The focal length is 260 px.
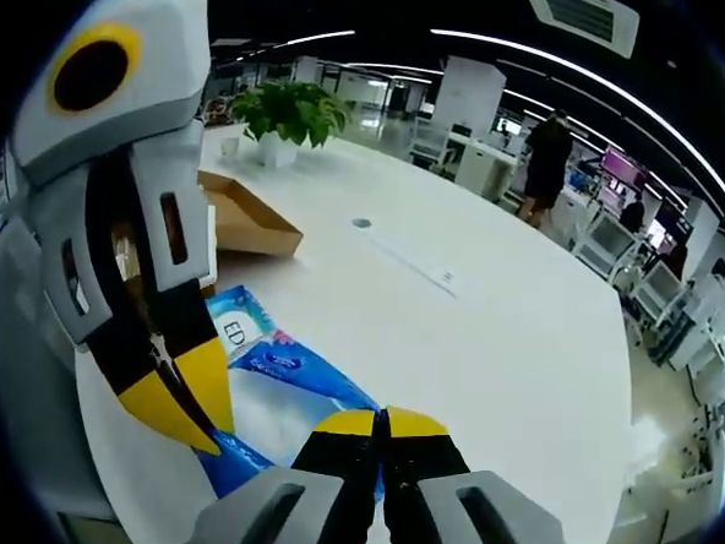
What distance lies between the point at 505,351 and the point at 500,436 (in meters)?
0.140

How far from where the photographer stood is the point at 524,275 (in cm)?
51.0

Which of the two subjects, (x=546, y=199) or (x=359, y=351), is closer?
(x=359, y=351)

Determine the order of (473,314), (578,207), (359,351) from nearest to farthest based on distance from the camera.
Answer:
(359,351) → (473,314) → (578,207)

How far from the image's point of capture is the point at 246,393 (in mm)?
106

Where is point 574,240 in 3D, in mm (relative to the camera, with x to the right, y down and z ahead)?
(1876, -310, 1725)

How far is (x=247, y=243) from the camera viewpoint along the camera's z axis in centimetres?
31.6

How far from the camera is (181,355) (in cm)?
7.1

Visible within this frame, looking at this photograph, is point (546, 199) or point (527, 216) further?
point (527, 216)

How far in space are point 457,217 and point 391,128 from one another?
4.955 metres

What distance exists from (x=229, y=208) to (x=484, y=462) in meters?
0.573

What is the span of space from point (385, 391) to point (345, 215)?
402 millimetres

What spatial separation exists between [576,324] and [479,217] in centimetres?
42.8

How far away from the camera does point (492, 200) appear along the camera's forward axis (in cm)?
299.7

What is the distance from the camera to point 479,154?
2602 mm

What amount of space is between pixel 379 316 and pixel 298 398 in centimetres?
24.1

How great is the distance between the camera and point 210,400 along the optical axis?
0.250 ft

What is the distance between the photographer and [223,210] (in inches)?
16.81

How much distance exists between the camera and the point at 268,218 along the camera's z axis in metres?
0.439

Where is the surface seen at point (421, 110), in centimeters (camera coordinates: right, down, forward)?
(129.9, -372.7, 501.5)

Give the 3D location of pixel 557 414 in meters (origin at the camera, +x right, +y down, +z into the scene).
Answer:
(0.271, 0.197, 0.243)

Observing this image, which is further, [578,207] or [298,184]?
[578,207]

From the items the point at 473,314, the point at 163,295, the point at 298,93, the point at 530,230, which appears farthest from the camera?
the point at 530,230
